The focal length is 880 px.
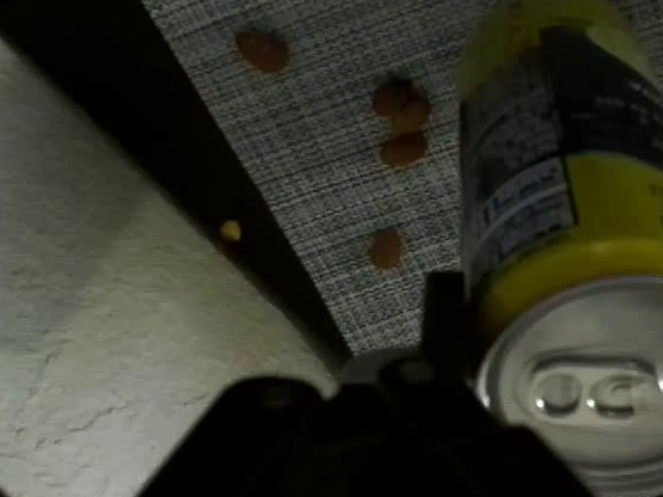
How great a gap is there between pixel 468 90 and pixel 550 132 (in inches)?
1.84

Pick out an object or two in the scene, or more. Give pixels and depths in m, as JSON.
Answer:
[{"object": "can", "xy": [602, 196], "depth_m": 0.148}]

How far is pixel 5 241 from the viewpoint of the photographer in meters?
0.28

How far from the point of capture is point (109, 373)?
0.957ft

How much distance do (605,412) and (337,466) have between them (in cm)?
6.0

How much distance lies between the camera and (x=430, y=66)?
294 millimetres

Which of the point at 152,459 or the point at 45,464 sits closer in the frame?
the point at 45,464

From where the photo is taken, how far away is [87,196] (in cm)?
31.6

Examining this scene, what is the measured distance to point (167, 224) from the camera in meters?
0.34

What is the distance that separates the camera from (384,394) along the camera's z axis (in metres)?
0.12

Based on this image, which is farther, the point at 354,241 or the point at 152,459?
the point at 354,241

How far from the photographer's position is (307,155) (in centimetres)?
32.5

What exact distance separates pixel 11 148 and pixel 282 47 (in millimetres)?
92

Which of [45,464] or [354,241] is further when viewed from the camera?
[354,241]

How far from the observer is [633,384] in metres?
0.15

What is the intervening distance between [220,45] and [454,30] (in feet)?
0.26

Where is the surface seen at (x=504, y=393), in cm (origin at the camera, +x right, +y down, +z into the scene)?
(3.0, 2.5, 15.0)

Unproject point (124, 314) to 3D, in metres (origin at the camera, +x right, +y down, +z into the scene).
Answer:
(-0.068, 0.022, 0.308)
